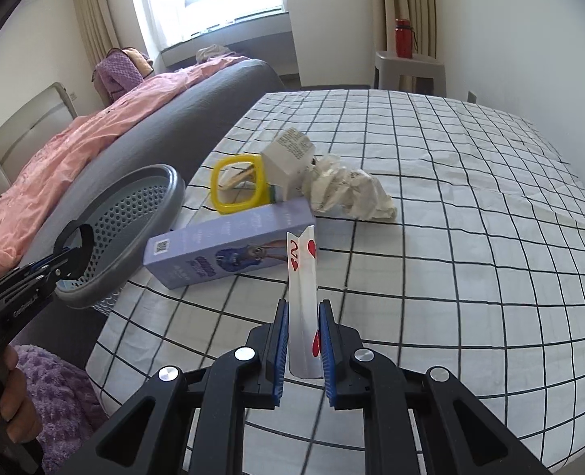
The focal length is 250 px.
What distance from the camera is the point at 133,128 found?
0.529 metres

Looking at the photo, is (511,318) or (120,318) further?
(120,318)

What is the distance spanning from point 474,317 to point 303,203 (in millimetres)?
167

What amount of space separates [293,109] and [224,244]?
0.381 m

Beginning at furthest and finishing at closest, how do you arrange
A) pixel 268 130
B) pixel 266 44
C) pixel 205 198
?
pixel 266 44 > pixel 268 130 > pixel 205 198

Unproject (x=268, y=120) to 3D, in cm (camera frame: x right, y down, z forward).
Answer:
(-4.6, -21.7, 42.4)

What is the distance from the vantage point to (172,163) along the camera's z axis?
0.558m

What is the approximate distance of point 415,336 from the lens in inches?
6.05

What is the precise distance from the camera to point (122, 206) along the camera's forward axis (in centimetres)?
40.0

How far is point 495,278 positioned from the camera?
164mm

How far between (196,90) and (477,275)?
2.902 feet

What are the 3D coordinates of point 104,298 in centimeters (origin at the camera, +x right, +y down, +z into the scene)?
(-21.5, 6.7, 21.6)

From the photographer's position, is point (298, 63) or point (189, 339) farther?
point (298, 63)

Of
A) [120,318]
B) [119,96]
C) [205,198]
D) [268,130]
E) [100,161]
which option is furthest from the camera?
[119,96]

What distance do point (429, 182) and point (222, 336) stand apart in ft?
0.879

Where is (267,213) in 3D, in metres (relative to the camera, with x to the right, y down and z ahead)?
(-0.020, -0.019, 0.198)

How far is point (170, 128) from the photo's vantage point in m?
0.547

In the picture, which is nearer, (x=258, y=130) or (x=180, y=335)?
(x=180, y=335)

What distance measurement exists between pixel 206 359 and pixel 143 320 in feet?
0.269

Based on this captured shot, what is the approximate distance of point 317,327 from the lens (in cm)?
11.6

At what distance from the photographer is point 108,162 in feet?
1.423

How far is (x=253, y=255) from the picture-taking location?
202mm

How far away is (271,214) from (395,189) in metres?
0.148
